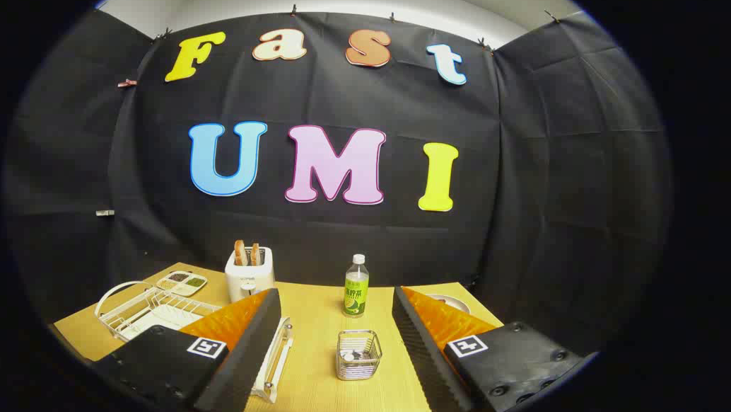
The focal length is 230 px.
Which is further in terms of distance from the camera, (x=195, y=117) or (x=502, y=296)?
(x=502, y=296)

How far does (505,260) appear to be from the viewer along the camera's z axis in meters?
0.882

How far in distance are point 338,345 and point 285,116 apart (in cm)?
78.7

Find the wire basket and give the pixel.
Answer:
(358,355)

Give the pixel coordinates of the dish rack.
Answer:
(155, 311)

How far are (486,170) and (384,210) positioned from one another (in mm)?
527

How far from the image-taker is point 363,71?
77.0 cm

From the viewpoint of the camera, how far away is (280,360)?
0.339 meters

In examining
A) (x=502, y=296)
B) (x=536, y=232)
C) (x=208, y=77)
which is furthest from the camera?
(x=502, y=296)

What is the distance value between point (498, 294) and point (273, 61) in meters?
1.497

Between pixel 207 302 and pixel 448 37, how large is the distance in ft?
5.367

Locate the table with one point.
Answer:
[314,399]

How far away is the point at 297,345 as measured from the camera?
417 mm

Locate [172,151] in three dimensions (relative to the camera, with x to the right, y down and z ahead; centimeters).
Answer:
(-73.1, -23.2, 63.0)

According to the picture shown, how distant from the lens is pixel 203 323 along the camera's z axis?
0.258 ft

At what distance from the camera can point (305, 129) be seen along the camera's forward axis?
734mm

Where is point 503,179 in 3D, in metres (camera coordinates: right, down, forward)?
(0.642, -0.132, 0.933)

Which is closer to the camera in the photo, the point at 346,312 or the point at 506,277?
the point at 346,312

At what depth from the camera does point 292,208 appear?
0.755m

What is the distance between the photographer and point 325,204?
77.9cm
